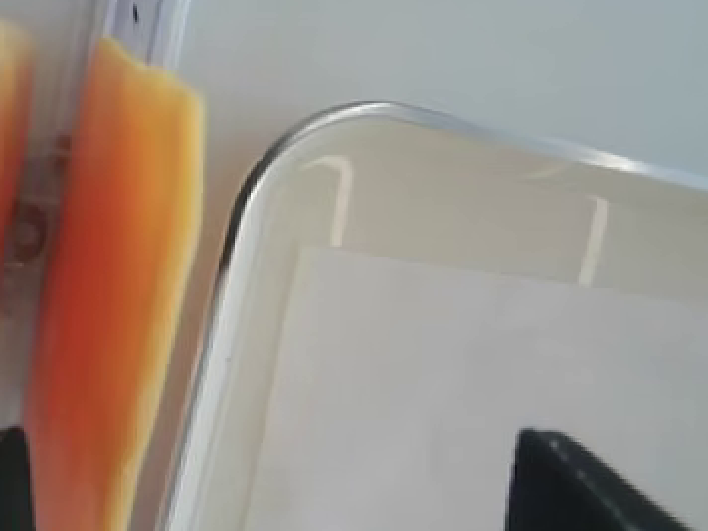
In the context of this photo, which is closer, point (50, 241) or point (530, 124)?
point (50, 241)

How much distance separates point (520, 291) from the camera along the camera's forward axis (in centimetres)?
23.8

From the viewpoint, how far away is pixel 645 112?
0.760 ft

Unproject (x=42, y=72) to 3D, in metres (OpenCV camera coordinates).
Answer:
(-0.066, -0.041, 0.200)

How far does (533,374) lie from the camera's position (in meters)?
0.244

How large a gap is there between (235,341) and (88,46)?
7.4 centimetres

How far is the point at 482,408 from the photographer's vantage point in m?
0.244

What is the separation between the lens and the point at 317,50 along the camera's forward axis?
21.2cm

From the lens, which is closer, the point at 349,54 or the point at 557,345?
the point at 349,54

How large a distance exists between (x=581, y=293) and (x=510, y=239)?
0.076ft

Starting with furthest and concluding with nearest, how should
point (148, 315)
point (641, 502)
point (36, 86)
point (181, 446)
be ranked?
1. point (181, 446)
2. point (36, 86)
3. point (148, 315)
4. point (641, 502)

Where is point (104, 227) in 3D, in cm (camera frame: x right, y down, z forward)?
(-3.8, -0.6, 14.5)

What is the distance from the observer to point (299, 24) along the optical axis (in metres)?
0.210

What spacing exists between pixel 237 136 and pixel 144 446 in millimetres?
100

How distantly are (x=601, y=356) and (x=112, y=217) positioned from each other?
146mm

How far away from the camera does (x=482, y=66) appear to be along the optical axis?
22.1 cm

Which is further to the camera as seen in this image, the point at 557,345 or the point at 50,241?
the point at 557,345

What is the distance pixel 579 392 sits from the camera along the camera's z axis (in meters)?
0.248

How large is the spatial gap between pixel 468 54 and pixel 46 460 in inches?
4.92

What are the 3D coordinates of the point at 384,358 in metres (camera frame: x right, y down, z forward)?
(0.007, 0.022, 0.235)

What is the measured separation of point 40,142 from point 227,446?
0.083 meters

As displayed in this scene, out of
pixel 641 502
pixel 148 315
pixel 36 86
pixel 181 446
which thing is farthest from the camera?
pixel 181 446

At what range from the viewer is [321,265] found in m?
0.226
